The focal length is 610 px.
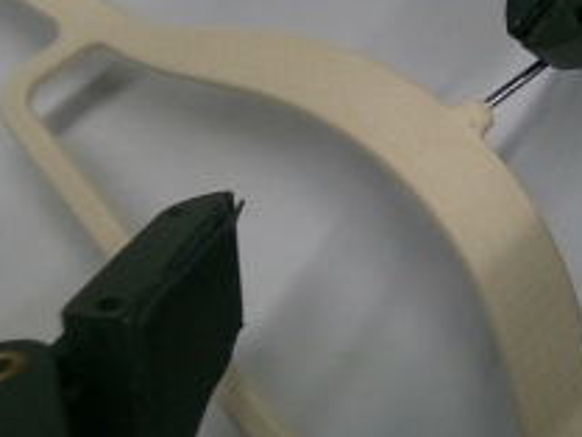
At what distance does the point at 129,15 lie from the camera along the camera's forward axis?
16.5cm

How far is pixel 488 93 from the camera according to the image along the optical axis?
15.2 cm

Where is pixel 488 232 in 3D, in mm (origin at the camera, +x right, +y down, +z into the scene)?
(32, 2, 94)

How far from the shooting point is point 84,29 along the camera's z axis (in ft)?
0.51

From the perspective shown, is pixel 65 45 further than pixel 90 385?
Yes

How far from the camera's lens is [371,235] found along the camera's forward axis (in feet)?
0.45

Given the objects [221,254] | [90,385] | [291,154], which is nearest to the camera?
[90,385]

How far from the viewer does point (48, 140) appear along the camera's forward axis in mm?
145

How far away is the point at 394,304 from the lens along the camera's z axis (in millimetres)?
130

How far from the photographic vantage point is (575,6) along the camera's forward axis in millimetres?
105

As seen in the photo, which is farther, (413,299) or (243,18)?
(243,18)

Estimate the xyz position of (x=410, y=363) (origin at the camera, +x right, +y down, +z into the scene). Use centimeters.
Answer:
(2.5, 3.0, 12.5)

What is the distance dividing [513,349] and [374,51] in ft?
0.31

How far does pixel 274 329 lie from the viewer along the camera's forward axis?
0.13 metres

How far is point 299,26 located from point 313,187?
49mm

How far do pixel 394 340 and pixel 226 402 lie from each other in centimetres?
3.6

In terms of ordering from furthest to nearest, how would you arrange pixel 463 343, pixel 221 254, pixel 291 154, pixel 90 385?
1. pixel 291 154
2. pixel 463 343
3. pixel 221 254
4. pixel 90 385

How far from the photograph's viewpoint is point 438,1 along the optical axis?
0.542ft

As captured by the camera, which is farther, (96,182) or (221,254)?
(96,182)

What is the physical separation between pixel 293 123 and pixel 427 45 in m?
0.04

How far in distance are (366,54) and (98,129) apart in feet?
0.23

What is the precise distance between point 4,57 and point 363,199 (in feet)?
0.31

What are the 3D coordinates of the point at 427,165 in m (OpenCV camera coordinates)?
(0.023, -0.009, 0.099)
